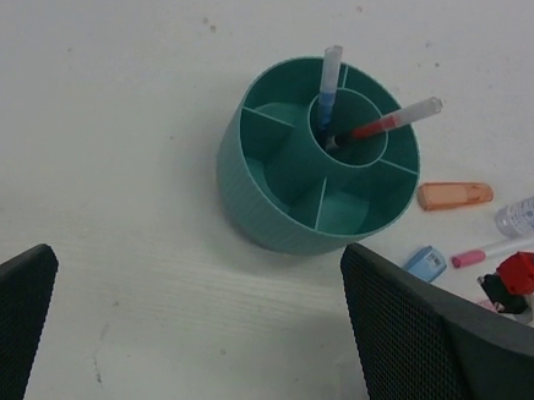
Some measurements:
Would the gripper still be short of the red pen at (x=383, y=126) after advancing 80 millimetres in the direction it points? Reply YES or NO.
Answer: YES.
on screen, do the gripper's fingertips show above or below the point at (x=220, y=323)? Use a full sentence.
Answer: The gripper's fingertips appear above the point at (x=220, y=323) in the 2D image.
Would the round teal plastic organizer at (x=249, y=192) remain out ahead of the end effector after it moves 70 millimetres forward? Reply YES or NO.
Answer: YES.
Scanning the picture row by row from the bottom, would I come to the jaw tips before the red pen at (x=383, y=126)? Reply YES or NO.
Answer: YES.
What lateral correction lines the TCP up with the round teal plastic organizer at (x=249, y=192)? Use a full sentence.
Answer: The left/right displacement of the round teal plastic organizer at (x=249, y=192) relative to the tool tip is 30 millimetres right.
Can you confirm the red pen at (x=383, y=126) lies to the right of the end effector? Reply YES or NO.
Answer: YES.
